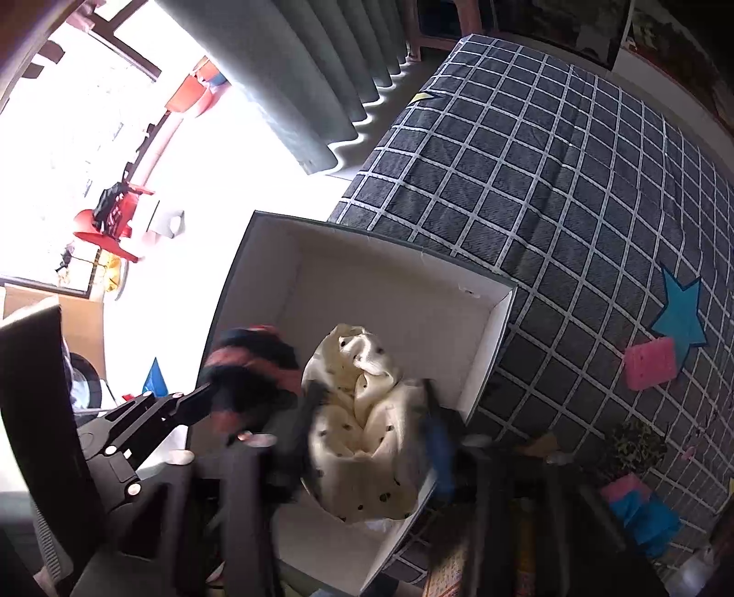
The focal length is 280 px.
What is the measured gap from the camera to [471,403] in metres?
0.154

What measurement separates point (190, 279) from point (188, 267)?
69 millimetres

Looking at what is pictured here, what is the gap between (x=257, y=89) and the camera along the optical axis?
511mm

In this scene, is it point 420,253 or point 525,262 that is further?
point 525,262

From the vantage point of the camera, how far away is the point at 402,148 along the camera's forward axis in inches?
10.93

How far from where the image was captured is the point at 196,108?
1.284 m

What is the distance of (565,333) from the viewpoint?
21.5 centimetres

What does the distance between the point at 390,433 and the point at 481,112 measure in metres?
0.347

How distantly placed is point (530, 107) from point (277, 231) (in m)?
0.330

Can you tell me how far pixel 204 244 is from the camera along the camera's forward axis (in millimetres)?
1102

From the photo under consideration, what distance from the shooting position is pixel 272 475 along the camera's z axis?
66 millimetres

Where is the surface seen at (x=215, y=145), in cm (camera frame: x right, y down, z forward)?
(-86.1, -93.7, 120.3)

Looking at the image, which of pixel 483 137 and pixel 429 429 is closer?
pixel 429 429

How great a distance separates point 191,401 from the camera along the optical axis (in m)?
0.146

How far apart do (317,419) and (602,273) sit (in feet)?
0.927

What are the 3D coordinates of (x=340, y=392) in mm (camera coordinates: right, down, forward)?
(-12, 31, 110)

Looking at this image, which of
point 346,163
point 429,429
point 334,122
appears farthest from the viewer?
point 346,163

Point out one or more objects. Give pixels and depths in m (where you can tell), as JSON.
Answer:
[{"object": "blue star", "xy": [679, 312]}, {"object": "checked cover", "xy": [574, 184], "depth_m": 0.219}, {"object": "cream dotted cloth", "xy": [363, 427], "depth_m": 0.101}, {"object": "pink sponge", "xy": [649, 363]}]
